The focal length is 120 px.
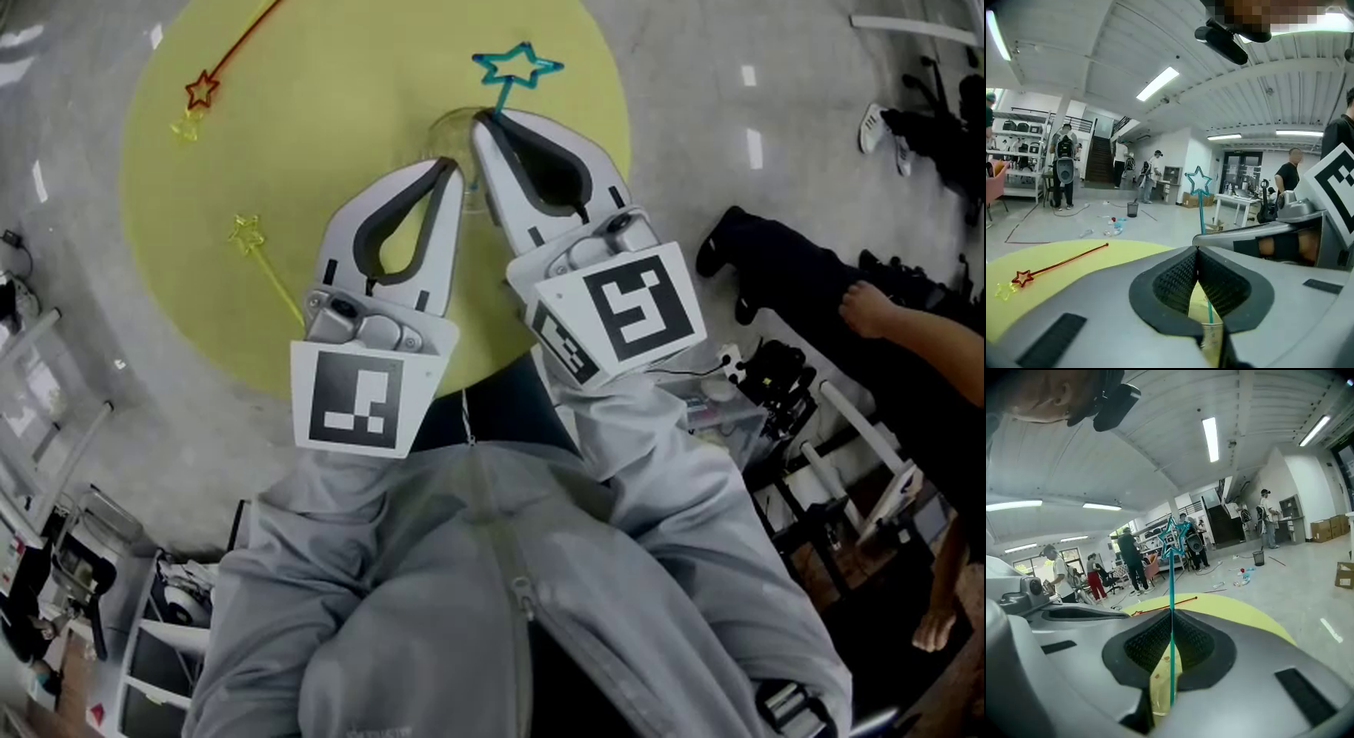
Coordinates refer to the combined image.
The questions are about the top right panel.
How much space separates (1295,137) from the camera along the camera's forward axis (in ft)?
8.017

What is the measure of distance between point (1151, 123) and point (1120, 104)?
1443 mm

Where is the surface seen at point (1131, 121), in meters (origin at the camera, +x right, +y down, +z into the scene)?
(-1.752, -2.739, 4.990)

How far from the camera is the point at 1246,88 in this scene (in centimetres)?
171.8

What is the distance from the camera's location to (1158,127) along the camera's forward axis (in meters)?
4.813

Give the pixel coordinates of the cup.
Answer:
(1211,340)

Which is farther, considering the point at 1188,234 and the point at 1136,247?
the point at 1188,234

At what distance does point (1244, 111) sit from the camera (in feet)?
8.222

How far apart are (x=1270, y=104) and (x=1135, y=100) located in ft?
11.723

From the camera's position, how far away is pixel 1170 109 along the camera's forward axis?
131.66 inches

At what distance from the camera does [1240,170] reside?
15.384ft

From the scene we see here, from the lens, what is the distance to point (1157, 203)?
405.9cm

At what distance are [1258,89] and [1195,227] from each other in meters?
3.238

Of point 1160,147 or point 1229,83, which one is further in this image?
point 1160,147

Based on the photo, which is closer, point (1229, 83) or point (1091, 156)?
point (1229, 83)

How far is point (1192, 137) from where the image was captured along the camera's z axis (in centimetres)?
418.4

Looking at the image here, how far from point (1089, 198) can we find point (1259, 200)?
14.547 feet

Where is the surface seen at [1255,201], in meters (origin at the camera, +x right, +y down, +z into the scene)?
(1.490, 0.310, 1.733)
